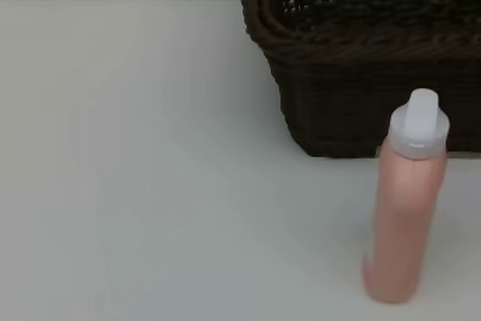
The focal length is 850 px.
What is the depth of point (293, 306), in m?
0.47
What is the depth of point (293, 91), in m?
0.50
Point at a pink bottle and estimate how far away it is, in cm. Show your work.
Position in the image: (412, 152)
Opposite edges: (378, 192), (435, 200)
Apparent size = √((435 − 378)² + (200 − 192)²) = 58 px
Actual size ≈ 2.7 cm
Distance from the camera = focal length × actual size / apparent size = 850 × 2.7 / 58 = 39.6 cm
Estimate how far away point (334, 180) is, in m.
0.53
